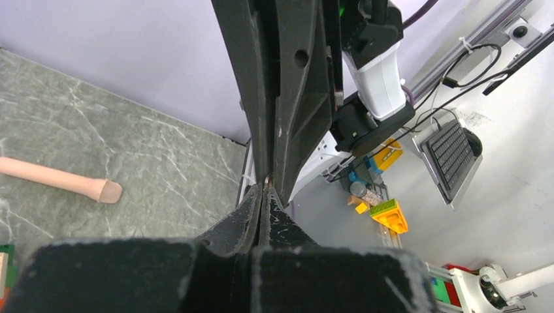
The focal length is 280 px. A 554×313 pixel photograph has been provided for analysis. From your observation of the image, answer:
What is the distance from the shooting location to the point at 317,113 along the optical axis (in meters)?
0.17

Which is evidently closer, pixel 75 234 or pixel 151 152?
pixel 75 234

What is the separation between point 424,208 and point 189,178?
1.23m

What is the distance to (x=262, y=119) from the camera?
6.26 inches

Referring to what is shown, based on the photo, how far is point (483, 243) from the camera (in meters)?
1.68

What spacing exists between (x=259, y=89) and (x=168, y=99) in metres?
0.74

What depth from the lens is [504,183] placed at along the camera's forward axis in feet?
4.17

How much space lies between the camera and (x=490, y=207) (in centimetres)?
141.2

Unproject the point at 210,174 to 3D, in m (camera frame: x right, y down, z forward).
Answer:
(-0.177, 0.044, 0.762)

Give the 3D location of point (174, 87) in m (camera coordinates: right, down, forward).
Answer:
(-0.286, -0.201, 0.793)

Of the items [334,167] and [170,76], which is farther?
[334,167]

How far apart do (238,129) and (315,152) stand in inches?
16.28

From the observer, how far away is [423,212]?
146.6cm

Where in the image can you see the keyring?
[266,177]

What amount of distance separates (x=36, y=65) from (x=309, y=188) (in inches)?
32.08

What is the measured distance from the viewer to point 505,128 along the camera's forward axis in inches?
40.72

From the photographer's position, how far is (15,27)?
69.4 cm

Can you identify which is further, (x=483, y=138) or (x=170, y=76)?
(x=483, y=138)
